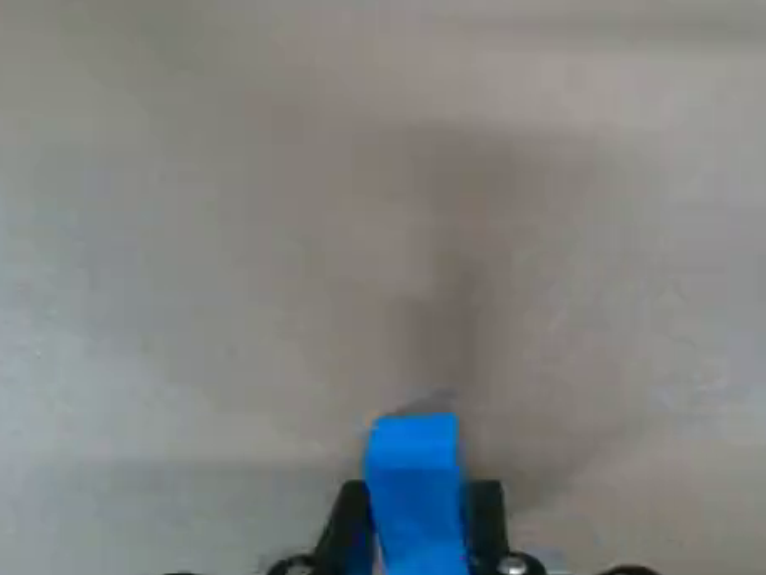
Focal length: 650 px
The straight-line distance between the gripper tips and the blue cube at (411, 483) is 2.5 cm.
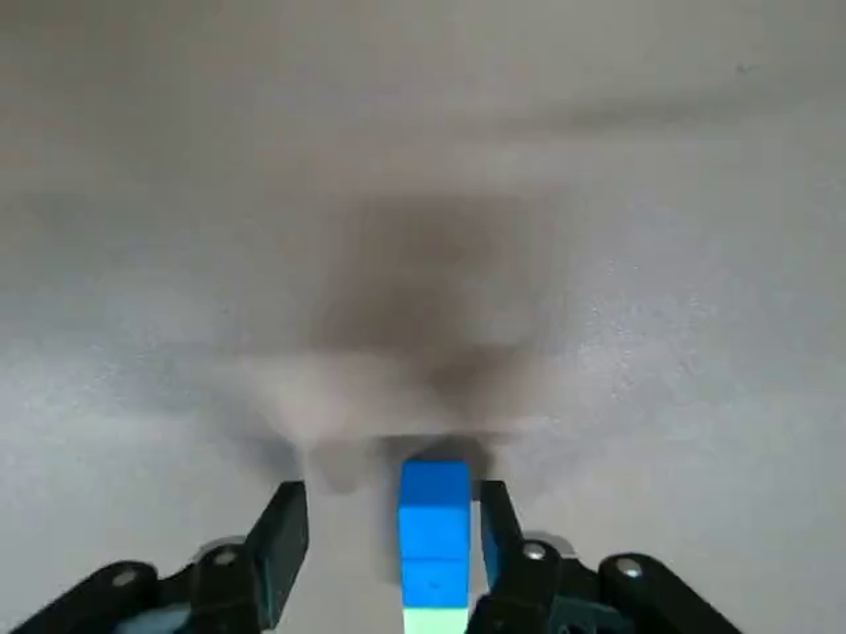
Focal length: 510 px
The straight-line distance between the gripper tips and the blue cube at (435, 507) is 2.8 cm.
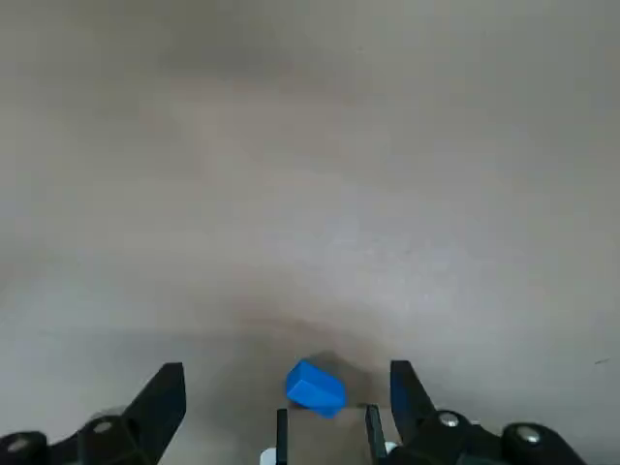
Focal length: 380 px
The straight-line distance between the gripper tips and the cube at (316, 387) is 10.0 cm.
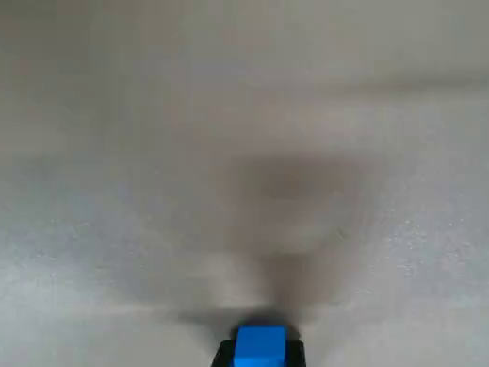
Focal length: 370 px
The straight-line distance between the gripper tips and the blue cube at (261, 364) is 2.4 cm.
